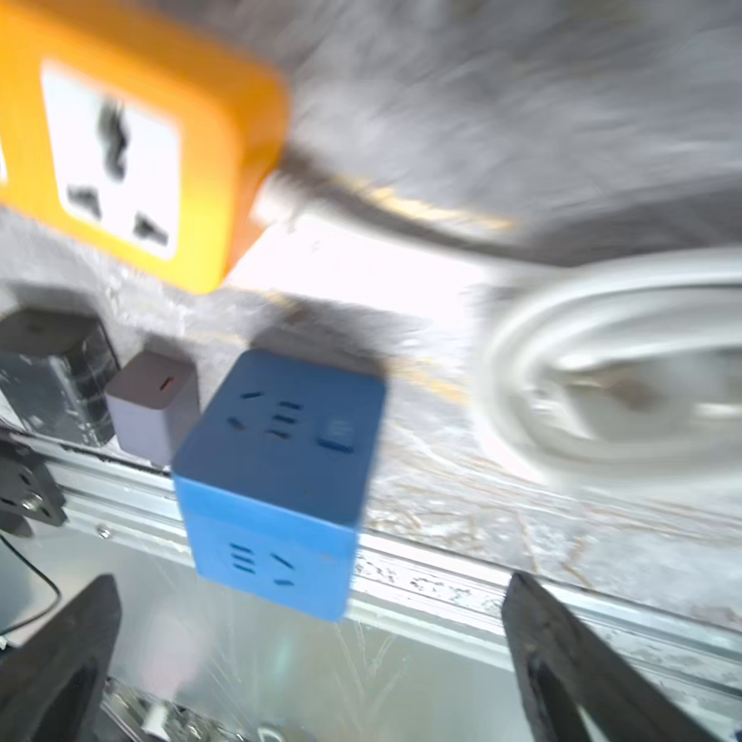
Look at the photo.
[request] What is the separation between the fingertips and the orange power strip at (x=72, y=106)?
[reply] 0.119 meters
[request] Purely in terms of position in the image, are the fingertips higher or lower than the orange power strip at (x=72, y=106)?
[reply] lower
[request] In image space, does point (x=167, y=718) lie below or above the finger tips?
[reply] below
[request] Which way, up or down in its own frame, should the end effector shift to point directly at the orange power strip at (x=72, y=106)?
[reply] up
